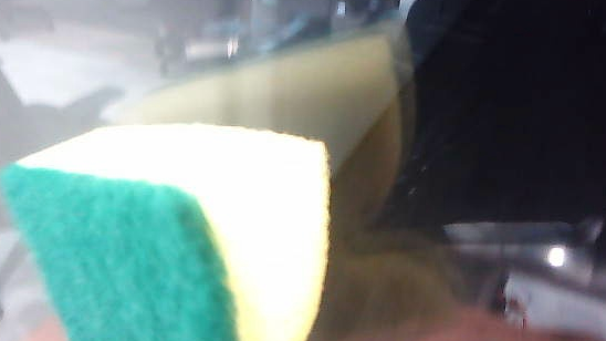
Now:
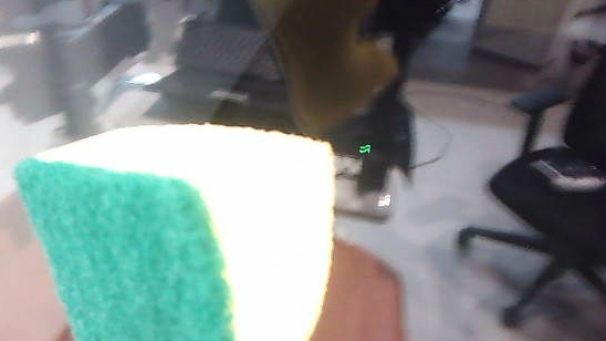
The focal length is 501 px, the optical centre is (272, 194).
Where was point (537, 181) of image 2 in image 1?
out of view
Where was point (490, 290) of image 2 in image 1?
out of view
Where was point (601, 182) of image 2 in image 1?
out of view
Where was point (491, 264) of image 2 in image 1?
out of view
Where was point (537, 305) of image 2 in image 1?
out of view
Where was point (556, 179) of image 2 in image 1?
out of view
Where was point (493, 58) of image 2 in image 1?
out of view
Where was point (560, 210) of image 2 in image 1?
out of view
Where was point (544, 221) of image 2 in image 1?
out of view
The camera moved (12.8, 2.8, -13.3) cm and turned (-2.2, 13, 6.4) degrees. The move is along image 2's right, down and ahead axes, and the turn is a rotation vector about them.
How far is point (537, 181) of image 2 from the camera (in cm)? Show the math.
Match in image 1: out of view, so can't triangulate
Depth by eye ≈ 166.3 cm
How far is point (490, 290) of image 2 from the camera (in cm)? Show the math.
Match in image 1: out of view, so can't triangulate
Depth by eye ≈ 187.5 cm
